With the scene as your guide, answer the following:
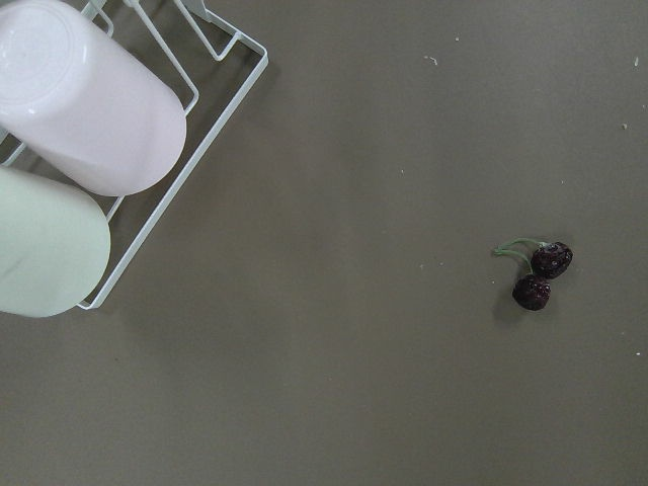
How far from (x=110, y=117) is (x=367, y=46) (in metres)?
0.223

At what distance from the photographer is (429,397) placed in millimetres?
346

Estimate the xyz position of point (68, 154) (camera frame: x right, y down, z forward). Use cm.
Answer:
(-11.8, -4.2, 21.7)

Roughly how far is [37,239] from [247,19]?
9.45 inches

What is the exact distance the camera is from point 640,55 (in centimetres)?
37.6

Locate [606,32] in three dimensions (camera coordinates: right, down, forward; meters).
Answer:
(0.227, -0.171, 0.376)

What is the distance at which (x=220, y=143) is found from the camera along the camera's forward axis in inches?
13.95

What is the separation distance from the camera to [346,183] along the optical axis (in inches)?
14.03

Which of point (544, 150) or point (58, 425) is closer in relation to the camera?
point (58, 425)

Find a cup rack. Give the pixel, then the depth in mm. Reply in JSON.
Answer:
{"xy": [117, 206], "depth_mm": 342}

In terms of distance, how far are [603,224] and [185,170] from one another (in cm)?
32.0

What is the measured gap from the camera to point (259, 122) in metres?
0.357

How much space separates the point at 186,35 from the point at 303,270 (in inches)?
7.87

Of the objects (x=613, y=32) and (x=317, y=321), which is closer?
(x=317, y=321)

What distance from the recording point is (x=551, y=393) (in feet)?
1.150

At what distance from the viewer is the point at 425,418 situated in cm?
34.5

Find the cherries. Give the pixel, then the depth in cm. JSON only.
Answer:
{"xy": [543, 276], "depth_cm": 34.6}

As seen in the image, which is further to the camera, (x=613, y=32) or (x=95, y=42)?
(x=613, y=32)

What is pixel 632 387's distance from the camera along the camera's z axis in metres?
0.354
